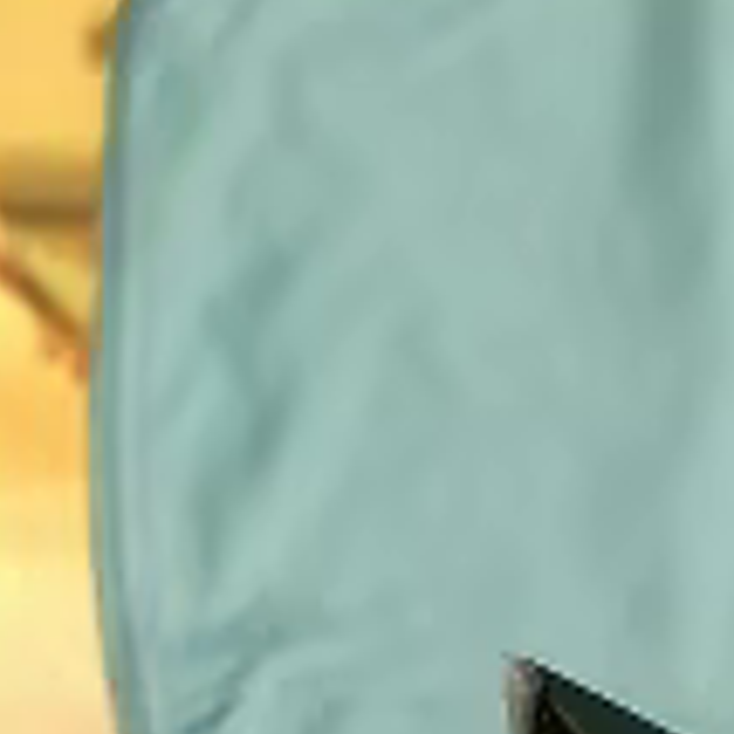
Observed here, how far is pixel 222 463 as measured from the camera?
1.108 ft

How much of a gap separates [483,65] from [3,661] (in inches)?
6.07

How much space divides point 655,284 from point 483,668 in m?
0.094

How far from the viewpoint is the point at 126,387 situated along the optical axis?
0.324 meters

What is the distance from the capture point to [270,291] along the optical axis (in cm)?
33.0

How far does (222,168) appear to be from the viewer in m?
0.318

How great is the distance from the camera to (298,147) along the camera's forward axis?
1.060 ft

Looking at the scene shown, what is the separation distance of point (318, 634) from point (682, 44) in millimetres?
144

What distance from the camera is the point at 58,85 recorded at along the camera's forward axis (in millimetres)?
301

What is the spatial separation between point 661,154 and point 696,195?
13 mm

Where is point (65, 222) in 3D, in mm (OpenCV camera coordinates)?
(-57, -27, 309)

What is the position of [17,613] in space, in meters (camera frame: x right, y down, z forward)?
(-0.071, 0.050, 0.329)

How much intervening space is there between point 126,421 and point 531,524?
0.325 feet

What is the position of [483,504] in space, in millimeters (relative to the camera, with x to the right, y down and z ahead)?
(25, 30, 366)

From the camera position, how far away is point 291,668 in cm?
36.0

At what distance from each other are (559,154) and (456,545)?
87mm

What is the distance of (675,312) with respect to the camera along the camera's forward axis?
369 millimetres

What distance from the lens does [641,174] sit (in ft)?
1.167
